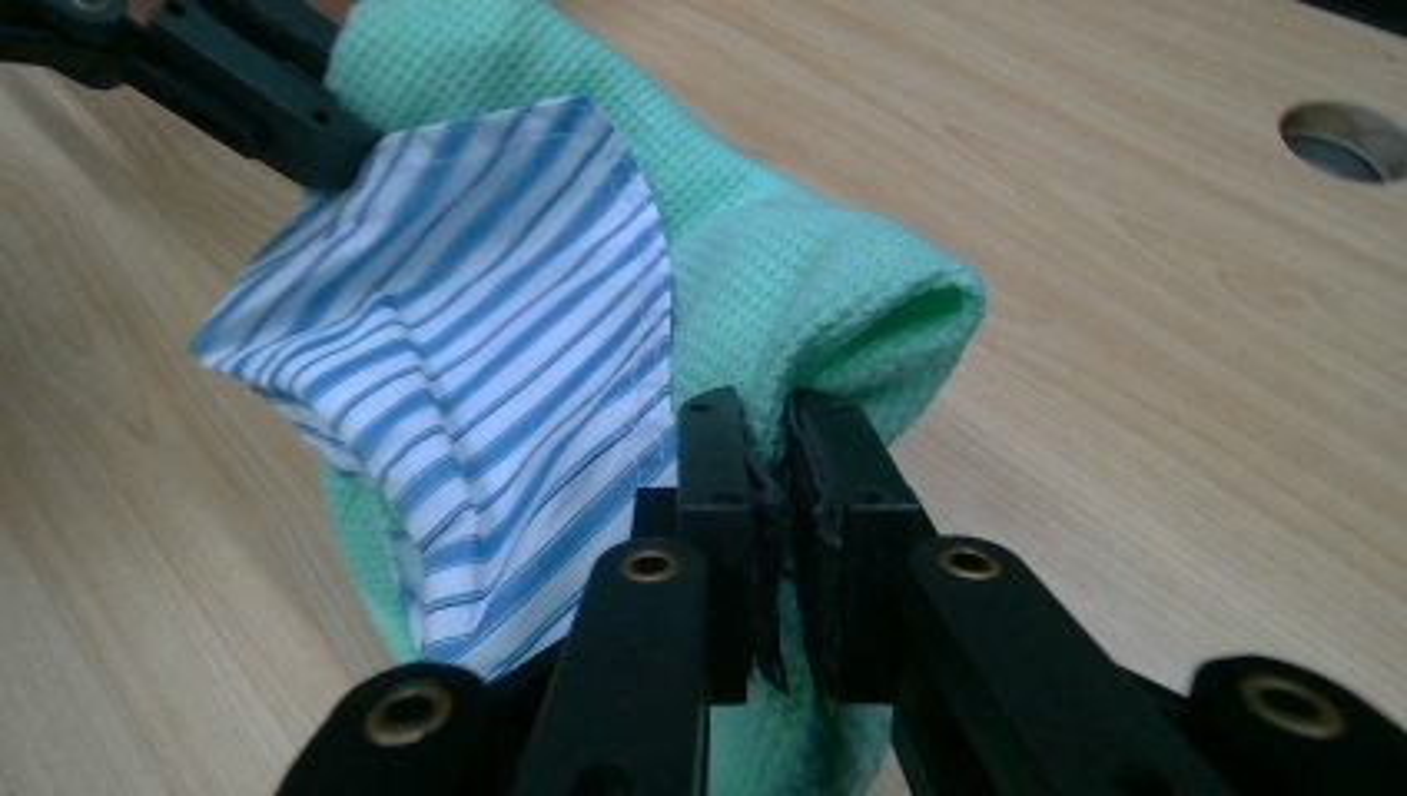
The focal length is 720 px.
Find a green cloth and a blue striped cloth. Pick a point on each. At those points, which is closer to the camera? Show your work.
Green cloth: pixel (824, 300), depth ~ 10.2 cm
Blue striped cloth: pixel (443, 323), depth ~ 15.1 cm
Compare the depths: 10.2 < 15.1
Answer: green cloth
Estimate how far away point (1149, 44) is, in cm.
32.4
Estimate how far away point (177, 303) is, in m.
0.258
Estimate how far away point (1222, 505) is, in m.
0.208
